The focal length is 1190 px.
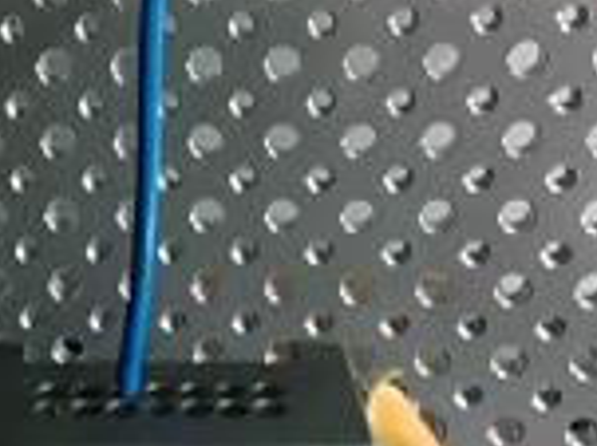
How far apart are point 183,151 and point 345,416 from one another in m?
0.201

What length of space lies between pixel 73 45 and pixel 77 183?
3.7cm

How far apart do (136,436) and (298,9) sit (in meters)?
0.205

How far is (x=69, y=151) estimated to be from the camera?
1.037 feet

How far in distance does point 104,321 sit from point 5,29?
8.5cm

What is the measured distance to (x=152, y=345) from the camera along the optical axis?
0.322 meters

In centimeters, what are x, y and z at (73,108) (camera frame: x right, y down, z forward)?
(-6.0, -3.1, 31.2)

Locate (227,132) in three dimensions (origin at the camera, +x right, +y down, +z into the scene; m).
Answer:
(-0.019, -0.024, 0.313)

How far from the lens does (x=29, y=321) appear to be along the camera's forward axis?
1.078 feet

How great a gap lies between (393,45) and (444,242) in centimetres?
5.4

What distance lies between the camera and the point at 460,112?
312mm

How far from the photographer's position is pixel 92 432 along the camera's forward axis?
0.116 metres

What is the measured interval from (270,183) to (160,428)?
0.665ft

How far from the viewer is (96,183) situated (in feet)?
1.048

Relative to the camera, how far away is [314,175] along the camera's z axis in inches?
12.63

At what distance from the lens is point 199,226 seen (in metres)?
0.321

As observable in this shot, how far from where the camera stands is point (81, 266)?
0.323m

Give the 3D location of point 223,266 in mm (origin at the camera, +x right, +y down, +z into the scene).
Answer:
(-20, 12, 323)
